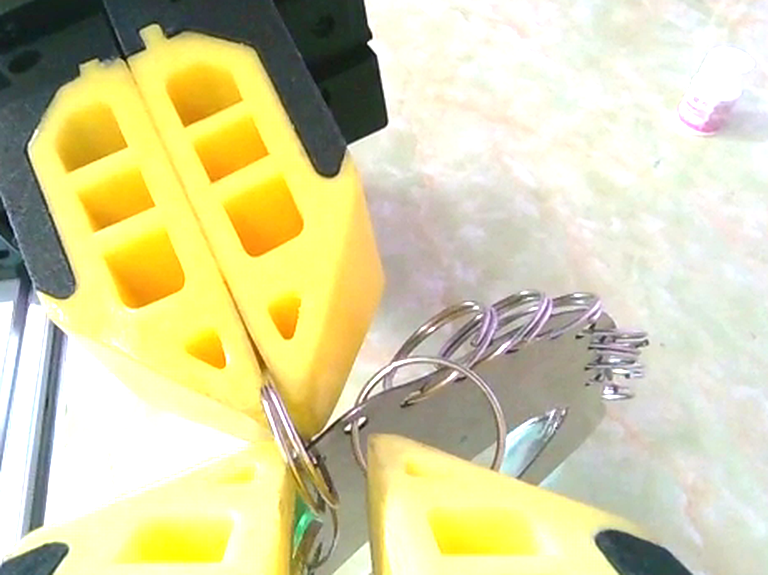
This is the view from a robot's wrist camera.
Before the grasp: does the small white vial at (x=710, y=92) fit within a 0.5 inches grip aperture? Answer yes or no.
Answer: No.
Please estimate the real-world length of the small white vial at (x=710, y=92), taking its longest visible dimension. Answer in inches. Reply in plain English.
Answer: The actual length of the small white vial at (x=710, y=92) is close to 2.2 inches.
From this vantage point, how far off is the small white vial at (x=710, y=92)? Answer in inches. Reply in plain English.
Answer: As far as I can tell, the small white vial at (x=710, y=92) is 15.7 inches from the camera.
